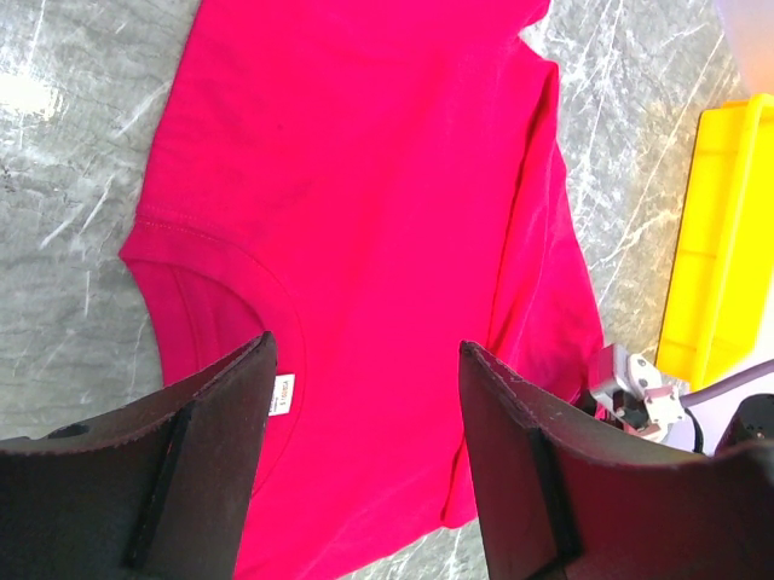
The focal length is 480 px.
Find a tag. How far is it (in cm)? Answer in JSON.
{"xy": [286, 381], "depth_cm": 27.5}
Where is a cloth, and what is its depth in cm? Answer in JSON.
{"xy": [353, 198], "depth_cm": 27.5}
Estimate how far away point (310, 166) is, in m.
0.256
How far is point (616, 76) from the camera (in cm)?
43.5
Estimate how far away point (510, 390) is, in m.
0.101
